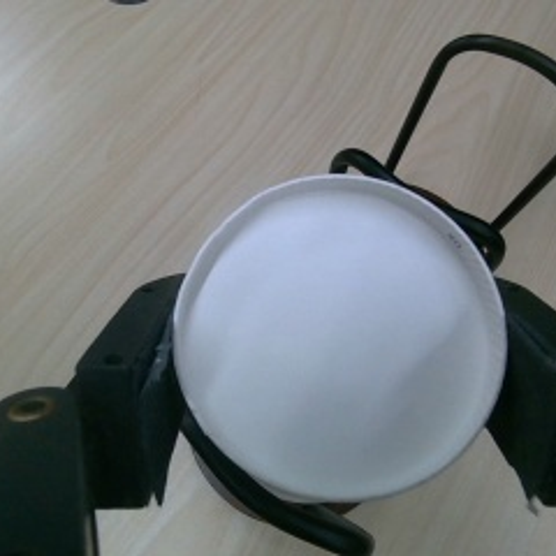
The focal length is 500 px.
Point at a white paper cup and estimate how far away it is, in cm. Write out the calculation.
Pixel: (341, 327)
Opposite edges: (224, 222), (456, 455)
Apparent size = √((456 − 224)² + (455 − 222)²) = 329 px
Actual size ≈ 5.2 cm
Distance = focal length × actual size / apparent size = 500 × 5.2 / 329 = 7.9 cm
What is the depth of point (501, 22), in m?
0.39
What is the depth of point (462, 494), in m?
0.25
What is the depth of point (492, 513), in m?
0.25
